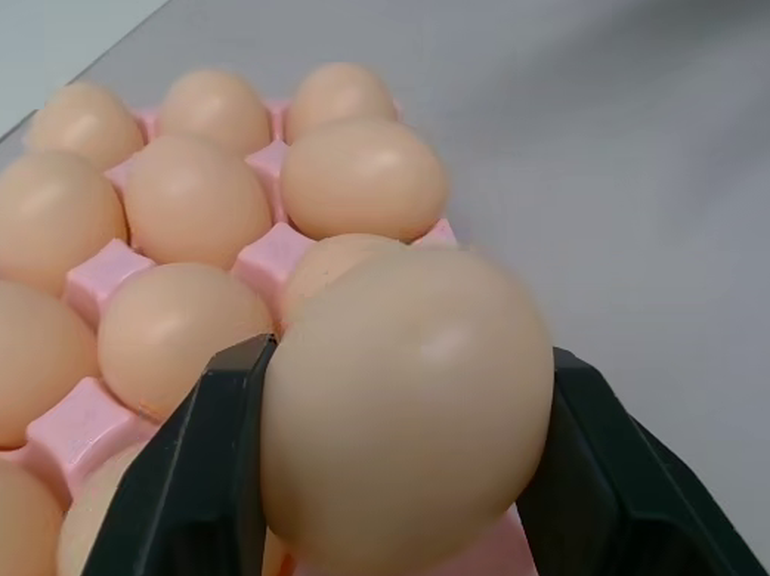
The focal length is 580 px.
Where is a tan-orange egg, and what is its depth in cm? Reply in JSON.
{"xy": [411, 374], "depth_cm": 6.9}
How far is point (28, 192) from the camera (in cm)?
15.5
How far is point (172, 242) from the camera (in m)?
0.15
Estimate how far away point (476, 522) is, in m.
0.07
